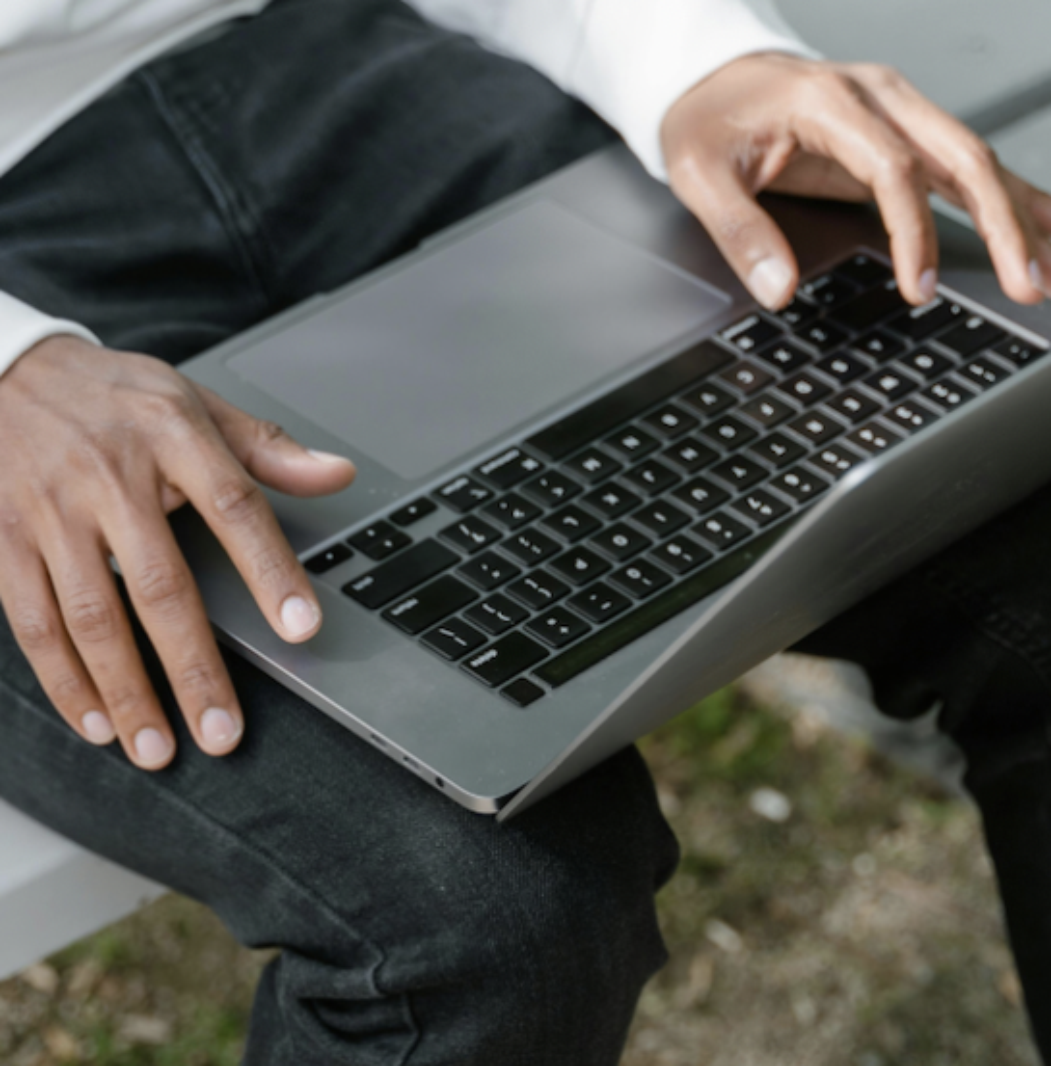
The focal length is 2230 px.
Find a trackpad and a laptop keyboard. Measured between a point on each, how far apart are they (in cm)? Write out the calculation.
Trackpad: at (479, 340), depth ~ 82.7 cm
Laptop keyboard: at (670, 480), depth ~ 76.7 cm
Offset in the image plane ~ 8.6 cm
Depth offset = 82.7 - 76.7 = 6.0 cm
Straight-line distance = sqrt(offset in the image plane**2 + depth offset**2) = sqrt(8.6**2 + 6.0**2) = 10.5 cm
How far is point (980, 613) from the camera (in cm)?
81.5
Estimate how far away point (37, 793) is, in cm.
76.7
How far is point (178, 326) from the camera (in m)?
0.87
